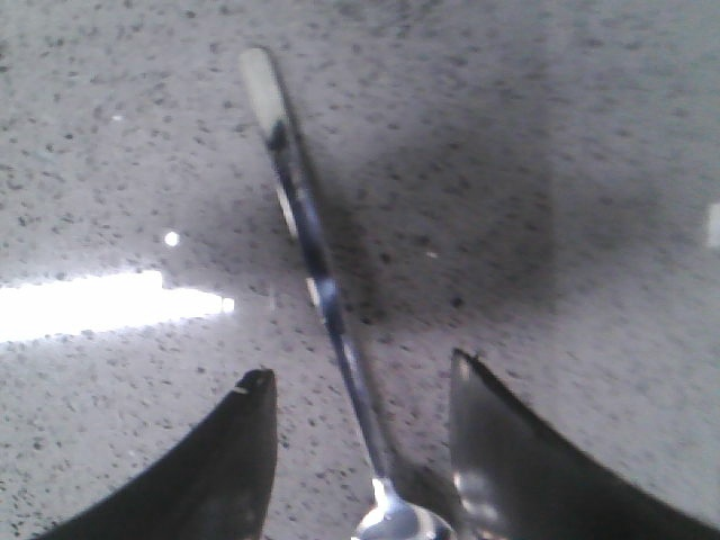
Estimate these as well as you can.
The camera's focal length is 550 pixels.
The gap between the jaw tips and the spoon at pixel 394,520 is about 9.3 cm.
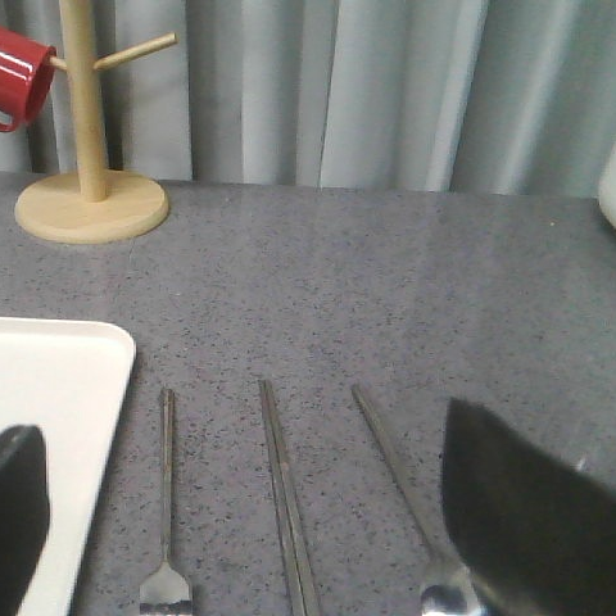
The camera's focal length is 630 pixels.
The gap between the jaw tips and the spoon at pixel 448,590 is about 24.5 cm.
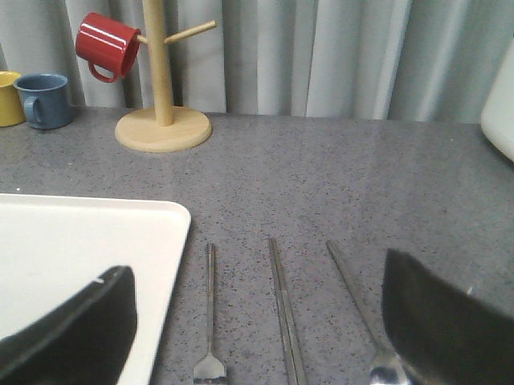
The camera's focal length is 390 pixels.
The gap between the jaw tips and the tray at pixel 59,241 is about 36.3 cm.
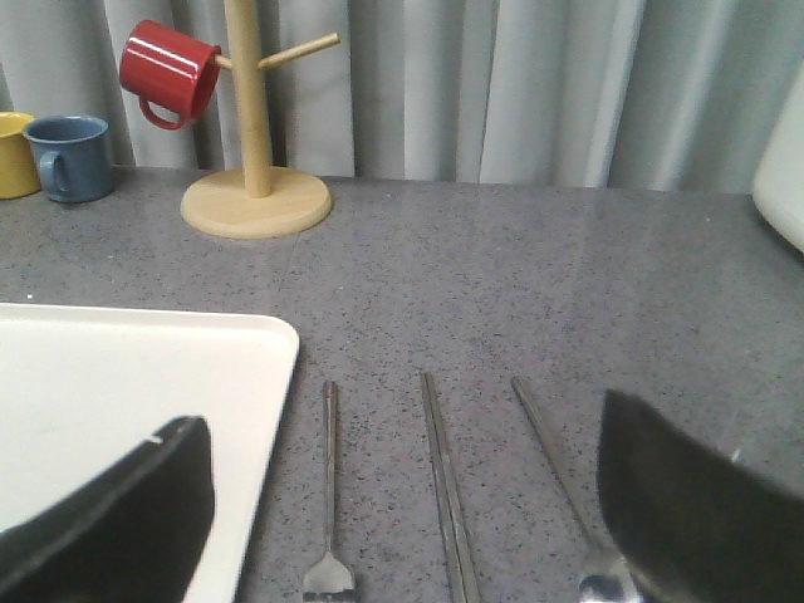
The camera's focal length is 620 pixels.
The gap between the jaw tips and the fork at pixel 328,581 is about 21.6 cm.
